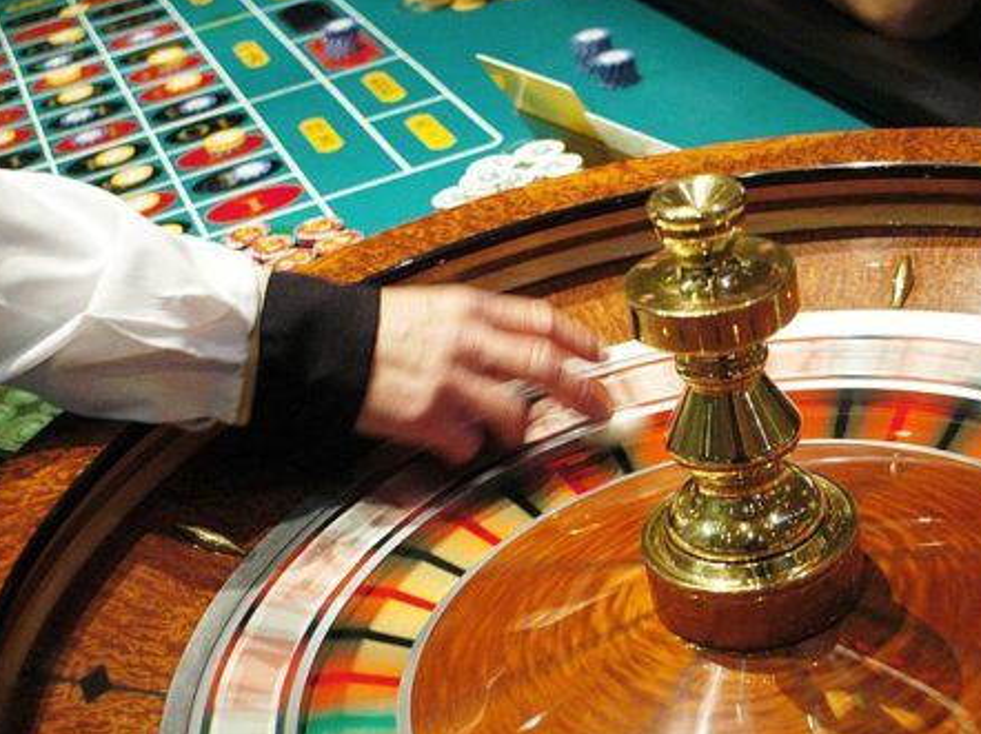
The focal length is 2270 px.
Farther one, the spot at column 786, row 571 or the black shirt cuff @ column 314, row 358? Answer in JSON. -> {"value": "black shirt cuff @ column 314, row 358"}
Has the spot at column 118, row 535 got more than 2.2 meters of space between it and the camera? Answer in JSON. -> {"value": false}
